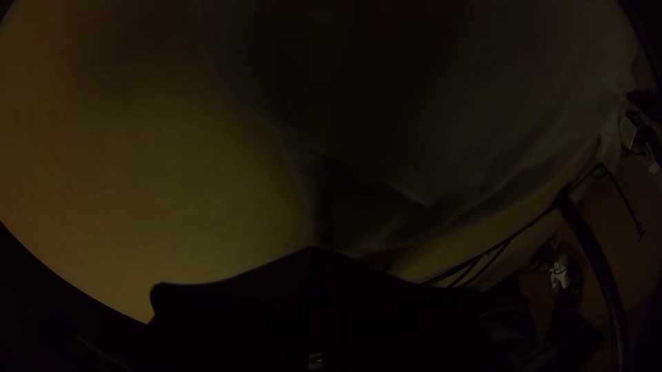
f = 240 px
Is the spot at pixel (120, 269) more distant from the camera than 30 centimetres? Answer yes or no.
No.

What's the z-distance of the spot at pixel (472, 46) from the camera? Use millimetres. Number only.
57

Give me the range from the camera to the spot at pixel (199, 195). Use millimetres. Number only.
93

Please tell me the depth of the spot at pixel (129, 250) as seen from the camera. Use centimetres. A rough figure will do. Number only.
11

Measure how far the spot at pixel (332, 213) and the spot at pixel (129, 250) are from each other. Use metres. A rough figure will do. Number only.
0.13

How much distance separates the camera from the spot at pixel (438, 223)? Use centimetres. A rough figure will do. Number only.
13

